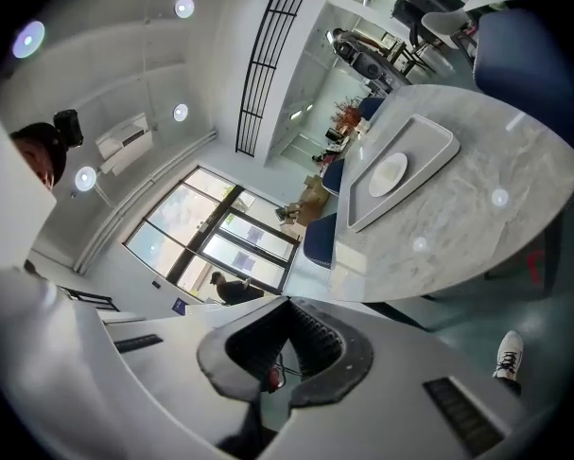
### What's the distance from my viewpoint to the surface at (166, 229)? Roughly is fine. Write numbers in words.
eleven feet

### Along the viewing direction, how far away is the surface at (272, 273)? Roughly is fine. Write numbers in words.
twelve feet

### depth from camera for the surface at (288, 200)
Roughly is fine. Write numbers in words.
fifteen feet

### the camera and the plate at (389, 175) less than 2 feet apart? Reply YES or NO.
YES

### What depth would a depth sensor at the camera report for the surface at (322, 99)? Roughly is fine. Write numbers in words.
fourteen feet

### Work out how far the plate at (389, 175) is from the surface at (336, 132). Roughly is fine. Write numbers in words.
twenty feet

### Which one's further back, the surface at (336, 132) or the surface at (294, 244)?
the surface at (336, 132)

